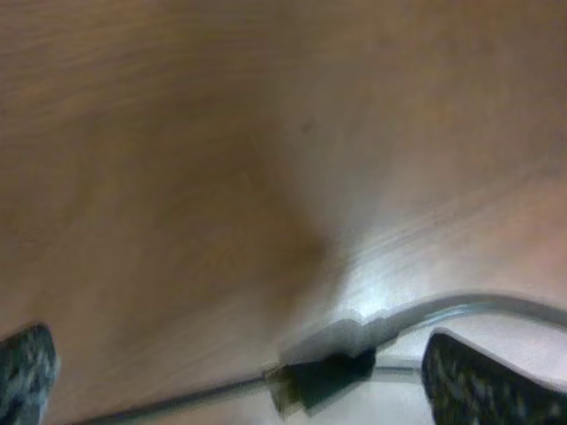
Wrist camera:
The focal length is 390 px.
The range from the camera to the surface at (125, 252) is 20.6 centimetres.
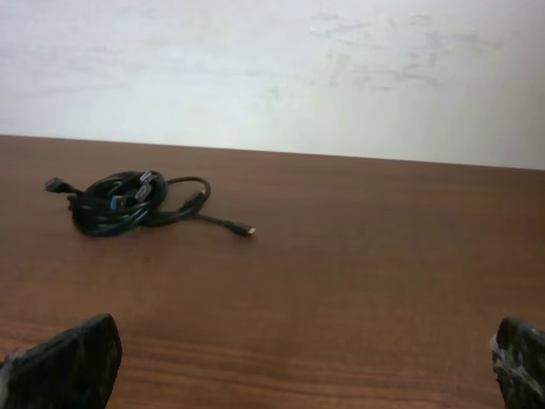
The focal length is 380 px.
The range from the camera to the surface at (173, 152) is 63.0 centimetres.
